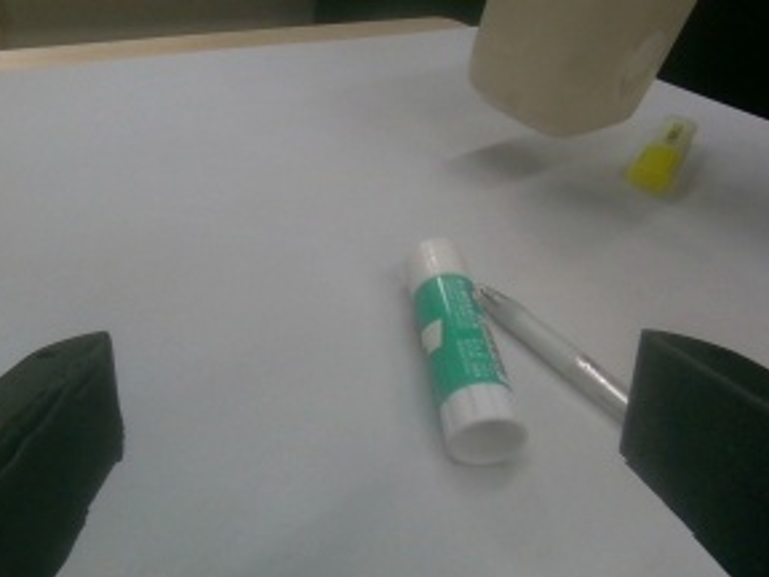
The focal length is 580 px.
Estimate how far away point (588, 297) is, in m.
0.27
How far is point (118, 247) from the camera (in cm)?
25.3
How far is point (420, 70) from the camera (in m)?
0.48
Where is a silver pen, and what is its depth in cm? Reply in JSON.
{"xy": [596, 383], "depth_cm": 21.6}
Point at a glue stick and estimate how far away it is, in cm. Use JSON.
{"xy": [487, 434], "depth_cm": 17.9}
